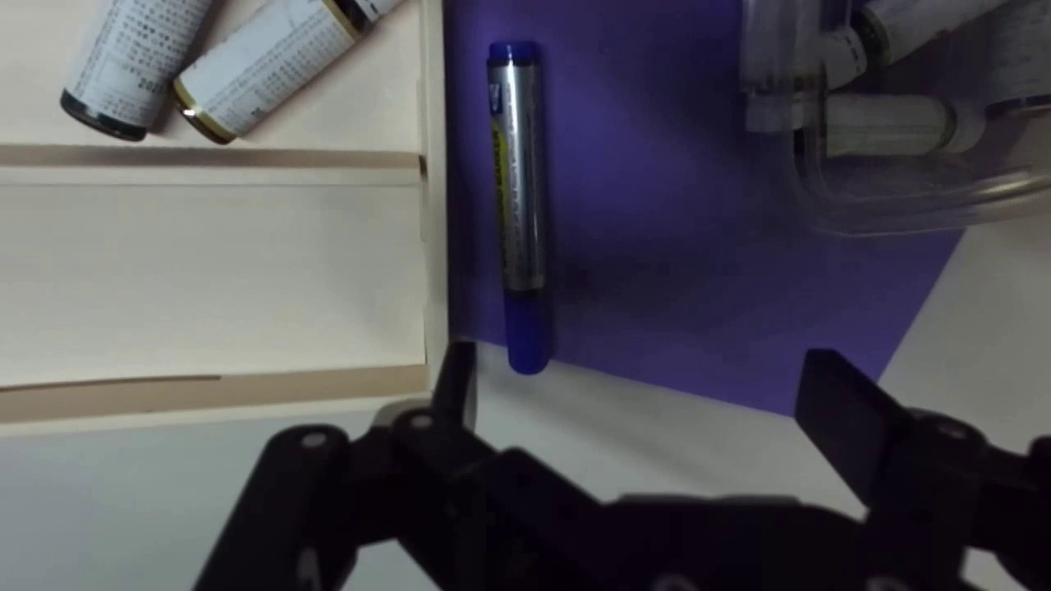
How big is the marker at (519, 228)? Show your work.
True size ≈ 12.8 cm
Edges: (512, 42), (525, 373)
Size in pixels = √((525 − 512)² + (373 − 42)²) = 331 px
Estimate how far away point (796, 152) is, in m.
0.24
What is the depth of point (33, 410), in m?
0.21
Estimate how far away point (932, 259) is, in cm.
29.1
